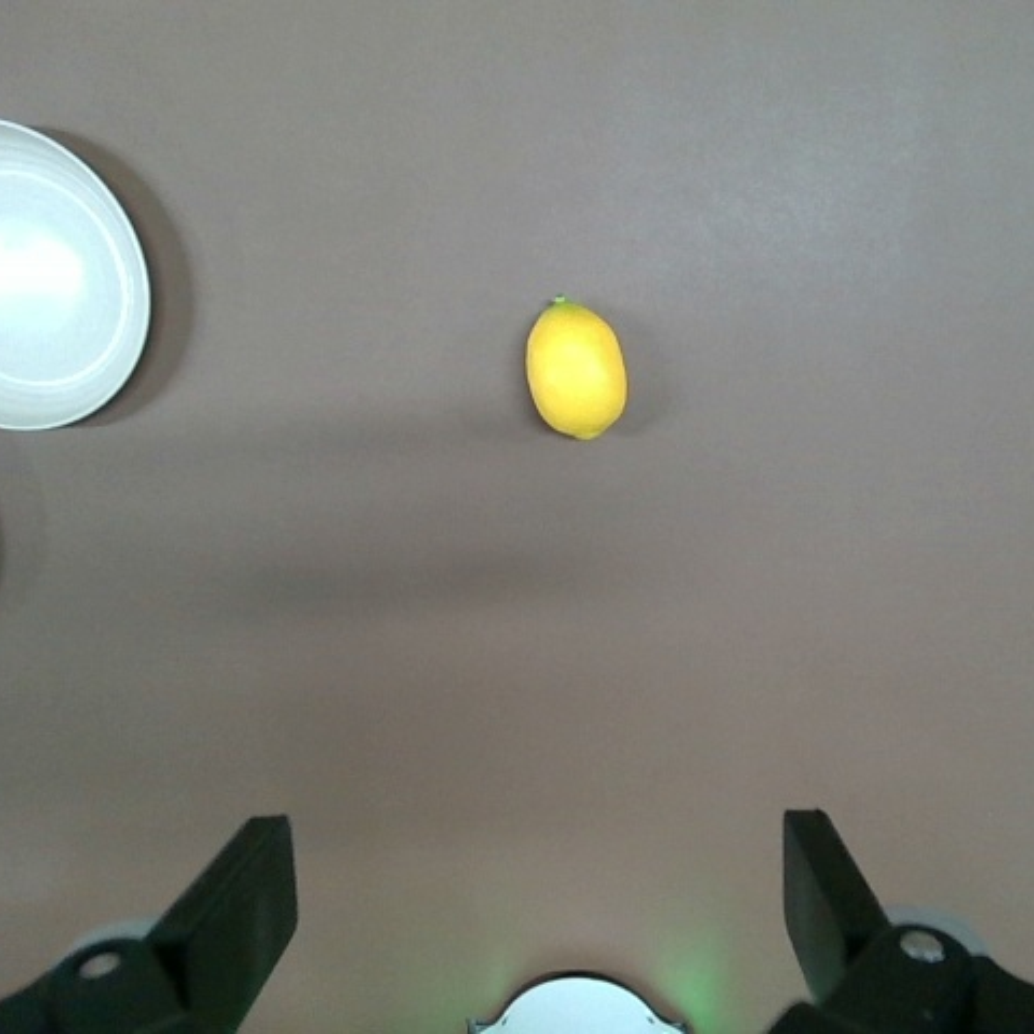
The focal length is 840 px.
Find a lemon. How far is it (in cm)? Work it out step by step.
Location: (578, 378)
Opposite edges: (576, 304), (576, 438)
Apparent size = 438 - 304 = 134 px
Actual size ≈ 8.4 cm
Distance from the camera = focal length × actual size / apparent size = 840 × 8.4 / 134 = 52.7 cm
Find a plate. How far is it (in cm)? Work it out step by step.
Location: (22, 259)
Opposite edges: (25, 128), (25, 429)
Apparent size = 429 - 128 = 301 px
Actual size ≈ 19.9 cm
Distance from the camera = focal length × actual size / apparent size = 840 × 19.9 / 301 = 55.5 cm
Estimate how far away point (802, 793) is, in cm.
65.0
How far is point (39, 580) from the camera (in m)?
0.629
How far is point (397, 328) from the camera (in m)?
0.574
